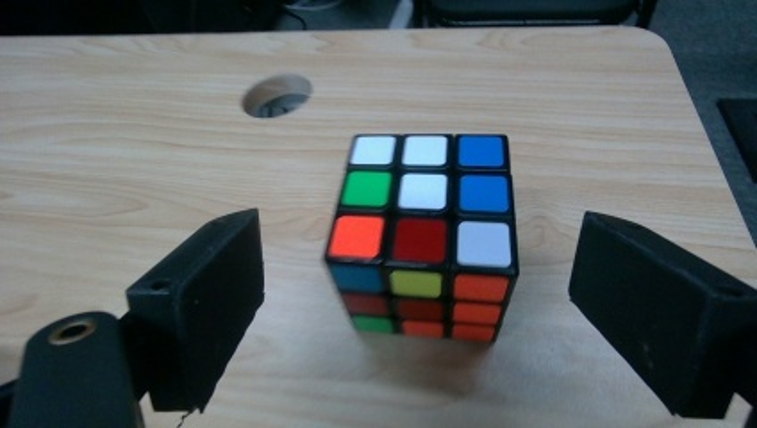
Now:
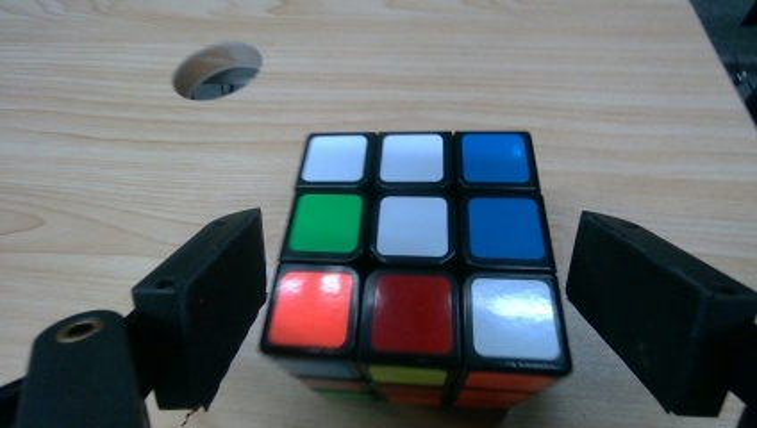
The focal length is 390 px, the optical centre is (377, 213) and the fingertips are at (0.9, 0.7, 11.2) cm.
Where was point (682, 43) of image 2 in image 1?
[658, 79]
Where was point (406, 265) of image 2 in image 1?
[417, 214]
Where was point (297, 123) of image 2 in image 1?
[339, 137]
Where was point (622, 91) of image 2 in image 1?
[603, 116]
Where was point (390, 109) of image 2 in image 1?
[413, 127]
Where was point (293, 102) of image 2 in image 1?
[337, 120]
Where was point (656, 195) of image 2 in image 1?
[623, 195]
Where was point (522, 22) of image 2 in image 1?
[525, 60]
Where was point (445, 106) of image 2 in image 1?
[458, 125]
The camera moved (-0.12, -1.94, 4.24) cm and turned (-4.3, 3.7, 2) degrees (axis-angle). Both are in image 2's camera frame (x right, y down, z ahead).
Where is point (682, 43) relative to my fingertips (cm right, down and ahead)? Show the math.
In image 1: (658, 79)
Lens distortion: small
Corrected for the turn = (658, 79) rotated by (4.3, -3.7, -2) degrees = (624, 43)
Parallax in x = 624 - 682 = -58 px
Pixels from centre = 624 - 377 = 247 px
Depth = (focal length · move right - pixels from centre · move ahead) / parallax = (390 · (-0.12) - 247 · 4.24) / (-58) = (-46.8 - 1047.28) / (-58) = -1094.08 / (-58) = 18.9 cm
Right of the camera ≈ 14.9 cm
Down from the camera ≈ -8.4 cm
Offset = (right, down, depth) - fingertips = (14.9, -8.4, 18.9) - (0.9, 0.7, 11.2) = (14.0, -9.1, 7.7) cm
Would the fingertips close on that exact spot? no
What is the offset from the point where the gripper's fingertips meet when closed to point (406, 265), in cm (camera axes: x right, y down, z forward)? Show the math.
In image 1: (417, 214)
Lens distortion: small
Corrected for the turn = (417, 214) rotated by (4.3, -3.7, -2) degrees = (391, 184)
Parallax in y = 184 - 265 = -81 px
Pixels from centre = 184 - 213 = -29 px
Depth = (focal length · move down - pixels from centre · move ahead) / parallax = (390 · (-1.94) - (-29) · 4.24) / (-81) = (-756.6 - (-122.96)) / (-81) = -633.64 / (-81) = 7.8 cm
Right of the camera = (x - centre x) · depth / focal length = (406 - 377) · 7.8 / 390 = 0.6 cm
Down from the camera = (y - centre y) · depth / focal length = (265 - 213) · 7.8 / 390 = 1.0 cm
Offset = (right, down, depth) - fingertips = (0.6, 1.0, 7.8) - (0.9, 0.7, 11.2) = (-0.3, 0.3, -3.4) cm
Would the fingertips close on that exact spot? maybe
